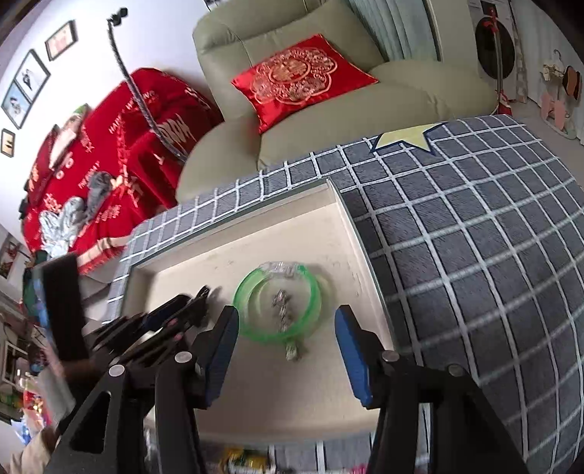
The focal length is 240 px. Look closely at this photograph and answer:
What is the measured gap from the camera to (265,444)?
0.391 feet

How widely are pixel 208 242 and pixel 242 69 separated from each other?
2.986ft

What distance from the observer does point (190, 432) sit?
0.040 m

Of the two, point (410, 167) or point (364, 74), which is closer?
point (410, 167)

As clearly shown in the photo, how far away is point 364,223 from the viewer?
0.218m

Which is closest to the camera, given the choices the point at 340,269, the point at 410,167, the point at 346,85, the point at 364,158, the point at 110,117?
the point at 340,269

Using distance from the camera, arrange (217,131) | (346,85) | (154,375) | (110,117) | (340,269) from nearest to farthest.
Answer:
(154,375)
(340,269)
(346,85)
(217,131)
(110,117)

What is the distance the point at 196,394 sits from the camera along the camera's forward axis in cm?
5.8

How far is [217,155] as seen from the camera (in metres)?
0.592

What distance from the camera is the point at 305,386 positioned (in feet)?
0.487

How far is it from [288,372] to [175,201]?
31.89 inches

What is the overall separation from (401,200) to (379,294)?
11.7 centimetres

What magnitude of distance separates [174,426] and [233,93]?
1.077 metres

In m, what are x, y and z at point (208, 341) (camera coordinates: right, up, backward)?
(-0.033, -0.041, -0.083)

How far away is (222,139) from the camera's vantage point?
656 millimetres

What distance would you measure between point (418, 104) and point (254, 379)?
64.0cm

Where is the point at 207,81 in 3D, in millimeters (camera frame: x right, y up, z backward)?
(-390, 747, -886)

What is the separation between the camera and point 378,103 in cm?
50.8

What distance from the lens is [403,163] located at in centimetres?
24.6

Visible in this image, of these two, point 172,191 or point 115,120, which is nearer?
point 172,191

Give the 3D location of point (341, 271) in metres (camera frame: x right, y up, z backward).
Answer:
(0.042, -0.029, -0.196)

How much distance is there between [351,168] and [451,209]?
0.129 m

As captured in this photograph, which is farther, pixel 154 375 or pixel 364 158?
pixel 364 158
